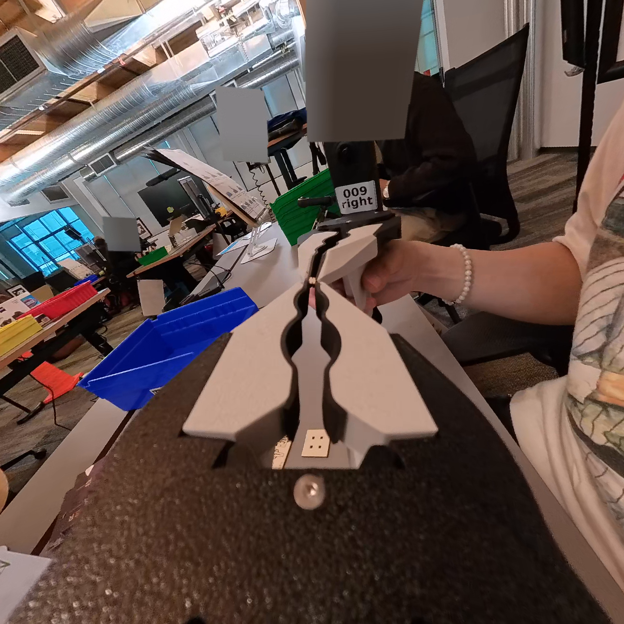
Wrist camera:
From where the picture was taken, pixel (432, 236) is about 104 cm away.
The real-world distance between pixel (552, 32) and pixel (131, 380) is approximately 413 cm.
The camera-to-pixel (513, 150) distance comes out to 313 cm.
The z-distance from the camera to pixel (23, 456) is 184 cm.
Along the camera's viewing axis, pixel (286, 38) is 429 cm out.
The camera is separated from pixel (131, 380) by 46 cm.
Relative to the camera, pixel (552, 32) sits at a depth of 238 cm.
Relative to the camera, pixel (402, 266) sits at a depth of 25 cm.
